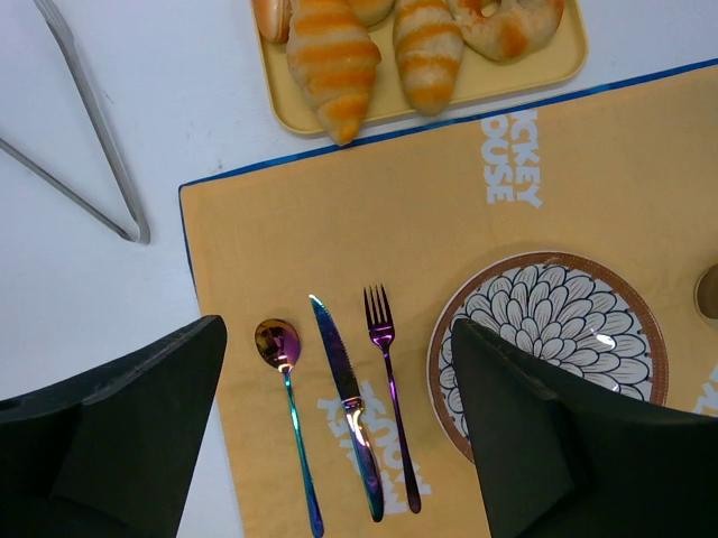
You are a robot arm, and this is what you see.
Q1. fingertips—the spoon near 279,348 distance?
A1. Approximately 25.1 cm.

